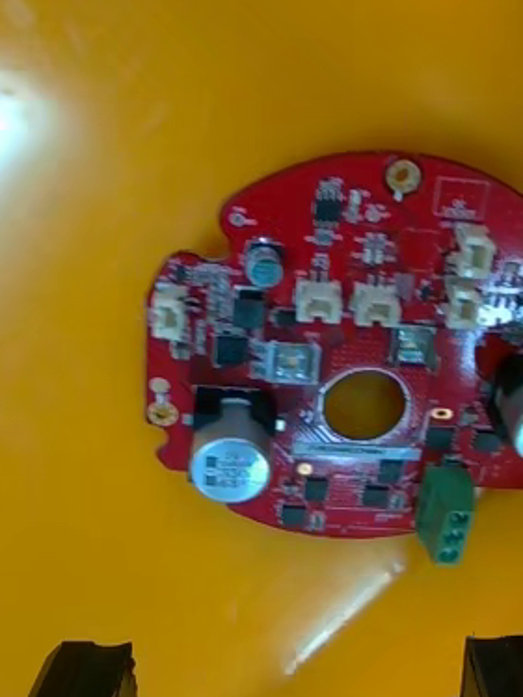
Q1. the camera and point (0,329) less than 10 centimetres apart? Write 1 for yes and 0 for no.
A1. 0

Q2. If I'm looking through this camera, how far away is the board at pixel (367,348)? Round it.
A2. Approximately 15 centimetres

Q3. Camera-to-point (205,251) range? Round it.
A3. Approximately 15 centimetres

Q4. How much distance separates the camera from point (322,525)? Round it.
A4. Approximately 17 centimetres

